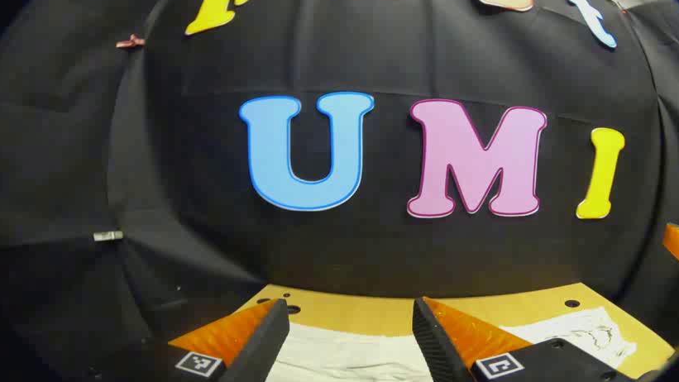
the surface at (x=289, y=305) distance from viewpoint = 28.5 in
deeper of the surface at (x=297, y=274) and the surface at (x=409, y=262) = the surface at (x=297, y=274)
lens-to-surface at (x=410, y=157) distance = 23.2 in
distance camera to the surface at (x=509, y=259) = 23.8 in
